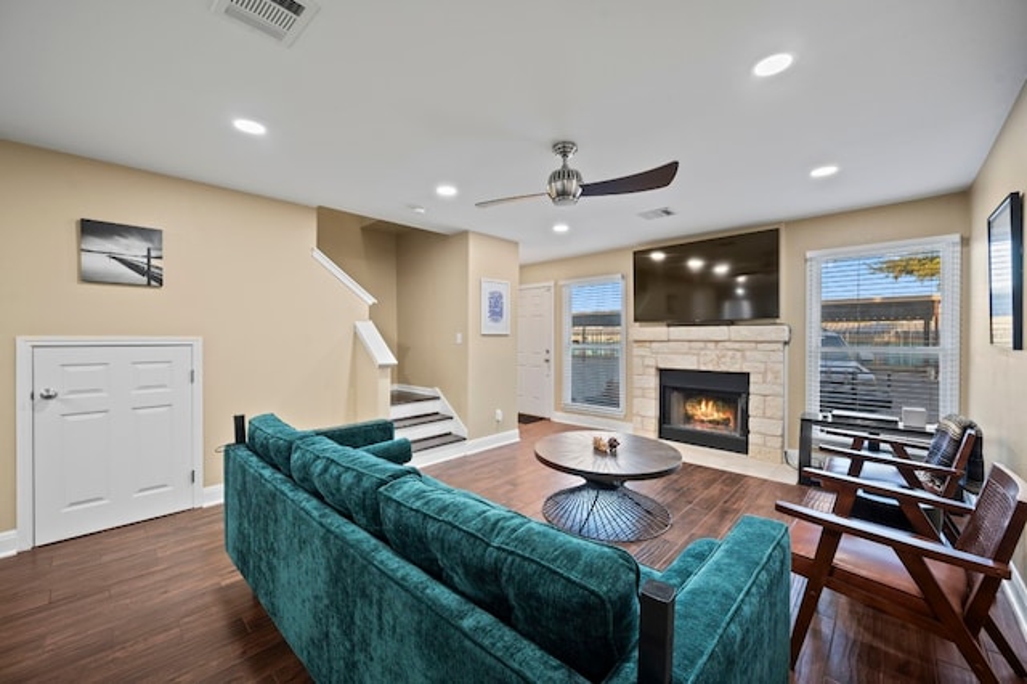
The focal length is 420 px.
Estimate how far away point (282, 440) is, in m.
1.985
